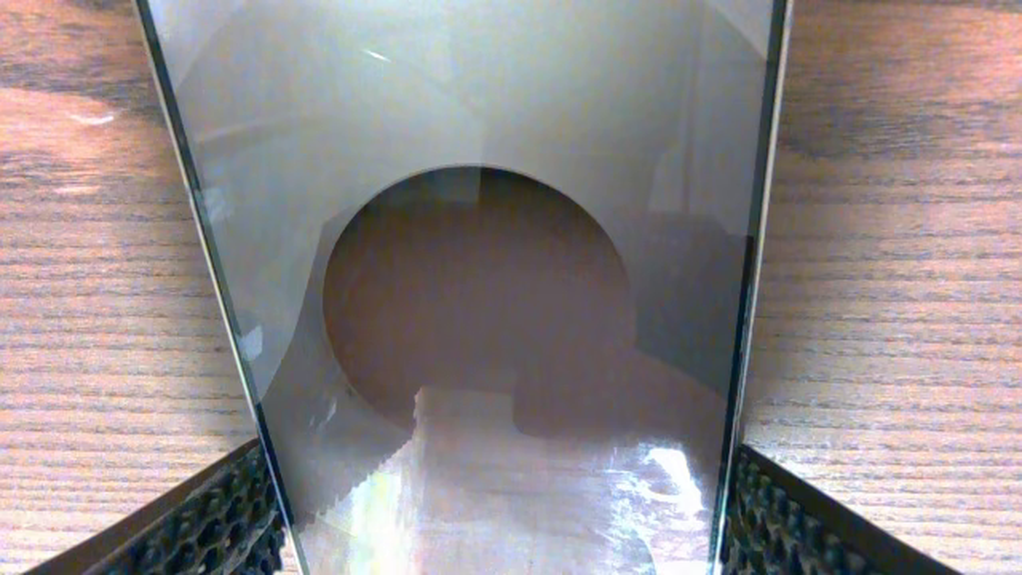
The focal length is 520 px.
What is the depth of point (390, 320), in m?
0.085
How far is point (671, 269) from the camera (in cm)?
8.0
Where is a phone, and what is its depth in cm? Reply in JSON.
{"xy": [476, 165], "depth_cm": 7.5}
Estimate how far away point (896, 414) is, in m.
0.089
